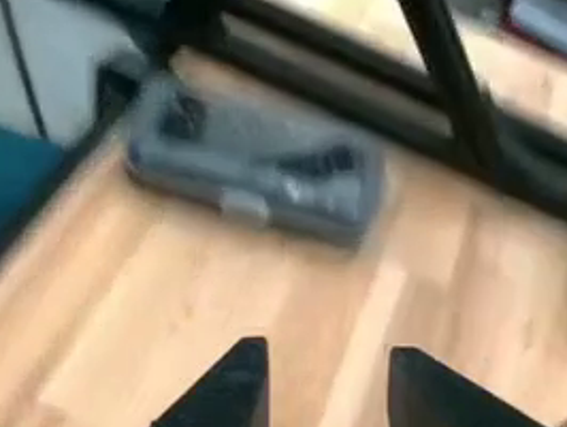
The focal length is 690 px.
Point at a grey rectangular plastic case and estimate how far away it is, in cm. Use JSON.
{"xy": [267, 163], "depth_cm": 41.2}
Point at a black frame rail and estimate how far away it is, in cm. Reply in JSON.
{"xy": [175, 1], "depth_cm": 46.3}
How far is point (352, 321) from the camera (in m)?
0.395
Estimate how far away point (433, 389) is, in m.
0.087
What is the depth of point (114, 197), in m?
0.406
